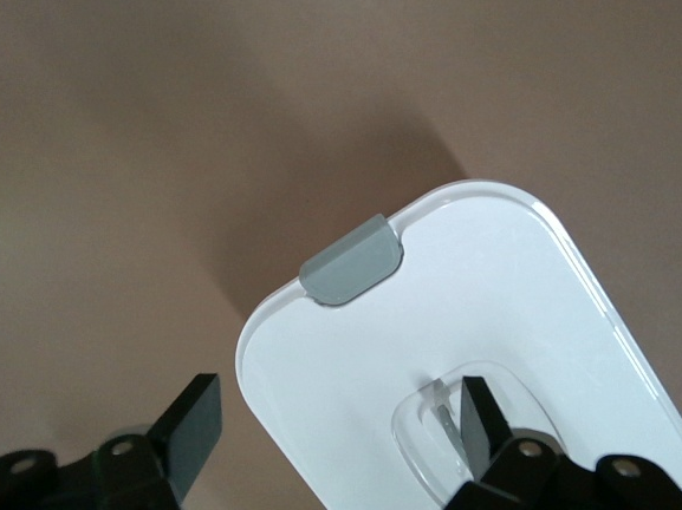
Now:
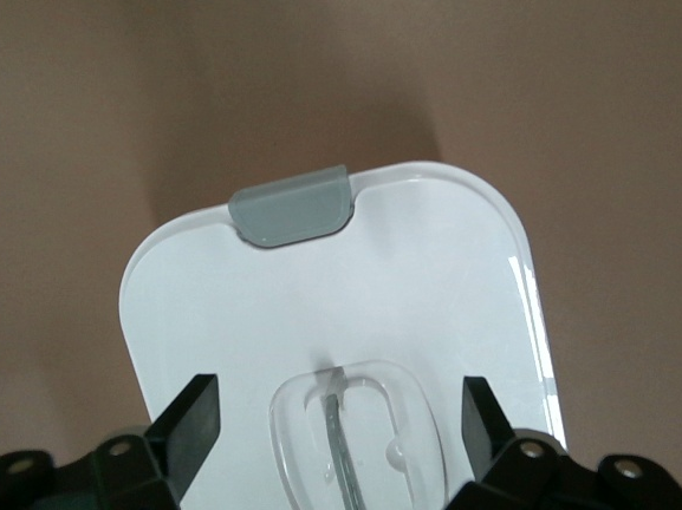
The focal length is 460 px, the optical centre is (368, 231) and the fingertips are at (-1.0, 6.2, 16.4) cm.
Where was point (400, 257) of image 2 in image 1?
[455, 273]
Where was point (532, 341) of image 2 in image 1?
[595, 302]
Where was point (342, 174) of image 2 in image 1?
[382, 222]
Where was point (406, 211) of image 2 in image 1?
[447, 234]
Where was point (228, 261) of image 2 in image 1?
[317, 325]
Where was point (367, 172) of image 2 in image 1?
[402, 213]
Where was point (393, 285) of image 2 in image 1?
[457, 297]
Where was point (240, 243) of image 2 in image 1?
[320, 308]
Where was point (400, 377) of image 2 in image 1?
[491, 369]
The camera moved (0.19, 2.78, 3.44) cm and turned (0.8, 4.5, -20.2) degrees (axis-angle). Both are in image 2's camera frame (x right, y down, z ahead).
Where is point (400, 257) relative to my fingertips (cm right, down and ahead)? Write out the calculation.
Match in image 1: (455, 273)
Lens distortion: small
With the camera's turn undone = (455, 273) rotated by (-0.8, -4.5, 20.2) degrees = (398, 300)
Shift in y = 300 - 257 = 43 px
Pixels from centre = 300 - 231 = 69 px
Depth = (focal length · move down - pixels from centre · move ahead) / shift = (460 · 2.78 - 69 · 3.44) / 43 = (1278.8 - 237.36) / 43 = 1041.44 / 43 = 24.2 cm
Right of the camera = (x - centre x) · depth / focal length = (400 - 368) · 24.2 / 460 = 1.7 cm
Down from the camera = (y - centre y) · depth / focal length = (257 - 231) · 24.2 / 460 = 1.4 cm
Offset = (right, down, depth) - fingertips = (1.7, 1.4, 24.2) - (-1.0, 6.2, 16.4) = (2.7, -4.8, 7.8) cm
Between the fingers? no
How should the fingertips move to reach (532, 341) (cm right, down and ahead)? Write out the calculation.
Match in image 1: (595, 302)
Lens distortion: small
With the camera's turn undone = (595, 302) rotated by (-0.8, -4.5, 20.2) degrees = (515, 372)
Shift in y = 372 - 341 = 31 px
Pixels from centre = 372 - 231 = 141 px
Depth = (focal length · move down - pixels from centre · move ahead) / shift = (460 · 2.78 - 141 · 3.44) / 31 = (1278.8 - 485.04) / 31 = 793.76 / 31 = 25.6 cm
Right of the camera = (x - centre x) · depth / focal length = (532 - 368) · 25.6 / 460 = 9.1 cm
Down from the camera = (y - centre y) · depth / focal length = (341 - 231) · 25.6 / 460 = 6.1 cm
Offset = (right, down, depth) - fingertips = (9.1, 6.1, 25.6) - (-1.0, 6.2, 16.4) = (10.1, -0.1, 9.2) cm
Between the fingers? no
